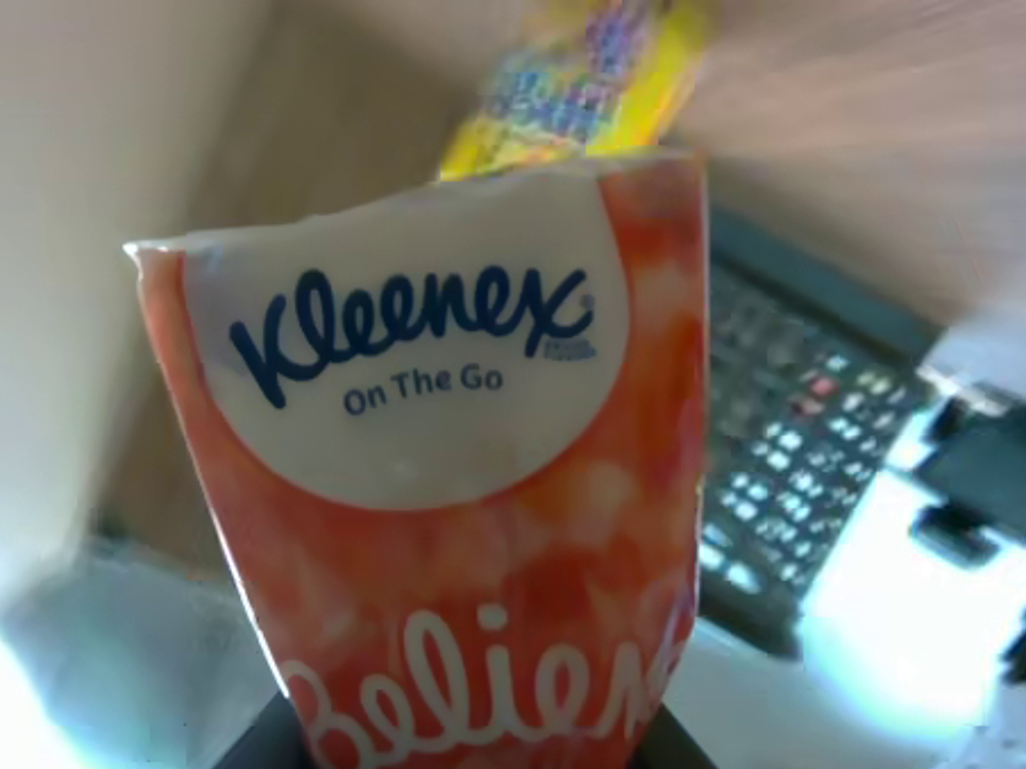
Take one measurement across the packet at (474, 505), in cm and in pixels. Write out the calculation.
Actual size: about 4.6 cm
Edge pixels: (224, 548), (701, 467)
Apparent size = sqrt((701 - 224)^2 + (548 - 467)^2) = 484 px
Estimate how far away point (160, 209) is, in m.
0.820
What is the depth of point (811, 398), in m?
0.556
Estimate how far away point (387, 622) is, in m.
0.066
